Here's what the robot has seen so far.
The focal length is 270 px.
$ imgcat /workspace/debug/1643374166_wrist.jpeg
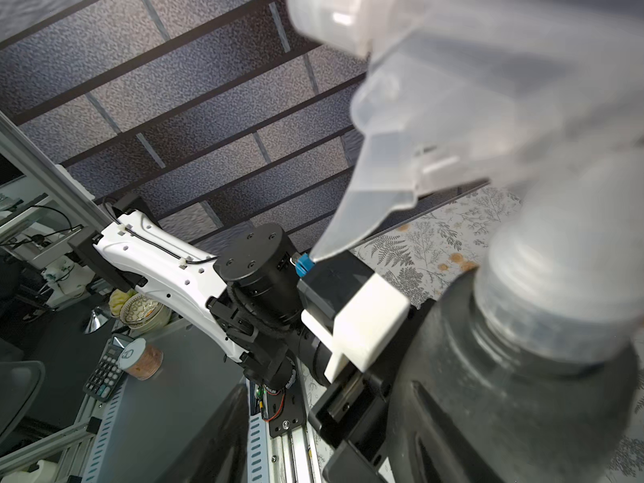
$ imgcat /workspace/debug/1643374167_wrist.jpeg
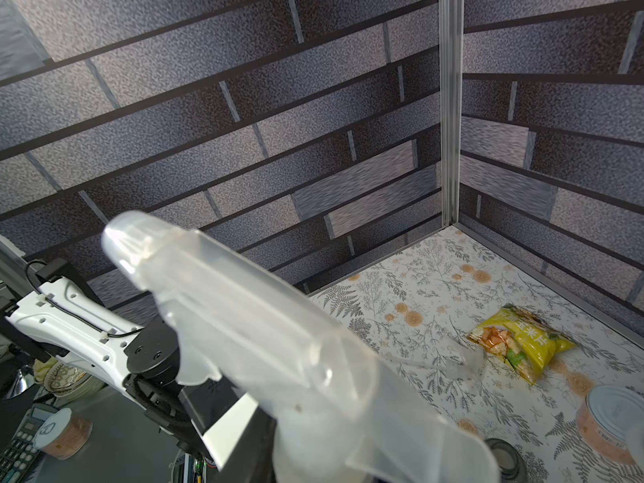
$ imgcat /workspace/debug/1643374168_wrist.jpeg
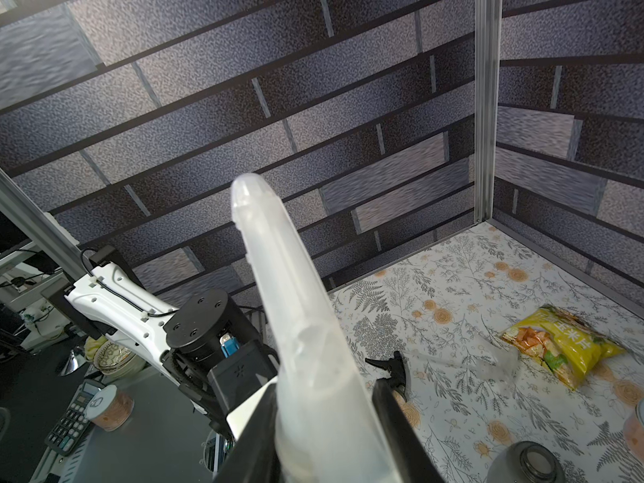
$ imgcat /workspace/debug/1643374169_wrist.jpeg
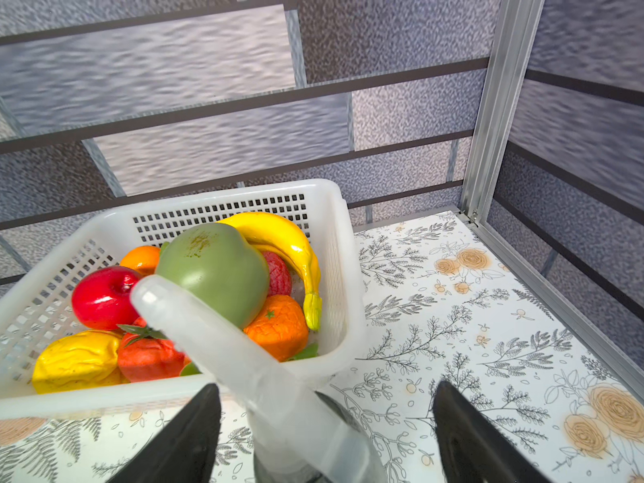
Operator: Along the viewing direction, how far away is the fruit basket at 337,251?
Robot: 27.8 cm
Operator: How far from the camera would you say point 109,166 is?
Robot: 38.3 cm
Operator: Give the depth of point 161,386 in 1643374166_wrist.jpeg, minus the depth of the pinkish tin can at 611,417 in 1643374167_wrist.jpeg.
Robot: 29.3 cm
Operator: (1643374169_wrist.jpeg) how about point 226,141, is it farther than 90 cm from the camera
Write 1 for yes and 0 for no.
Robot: 0
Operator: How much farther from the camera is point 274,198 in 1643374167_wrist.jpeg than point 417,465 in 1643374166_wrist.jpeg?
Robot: 58.1 cm
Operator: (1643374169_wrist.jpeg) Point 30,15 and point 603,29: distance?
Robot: 59.9 cm
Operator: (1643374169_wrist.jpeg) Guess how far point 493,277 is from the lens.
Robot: 35.4 cm
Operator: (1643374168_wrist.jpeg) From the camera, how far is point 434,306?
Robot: 63.4 cm
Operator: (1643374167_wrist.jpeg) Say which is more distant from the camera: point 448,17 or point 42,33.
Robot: Point 448,17
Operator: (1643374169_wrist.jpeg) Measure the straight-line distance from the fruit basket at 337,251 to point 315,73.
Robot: 24.0 cm
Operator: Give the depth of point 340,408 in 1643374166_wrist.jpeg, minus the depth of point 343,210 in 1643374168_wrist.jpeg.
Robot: -55.3 cm
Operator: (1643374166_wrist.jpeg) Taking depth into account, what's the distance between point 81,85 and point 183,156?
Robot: 18.0 cm
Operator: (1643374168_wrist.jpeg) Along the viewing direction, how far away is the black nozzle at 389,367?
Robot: 54.2 cm
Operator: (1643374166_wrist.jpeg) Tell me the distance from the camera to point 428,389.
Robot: 9.1 cm
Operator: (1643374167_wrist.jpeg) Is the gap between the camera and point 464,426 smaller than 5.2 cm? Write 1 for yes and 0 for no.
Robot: 0
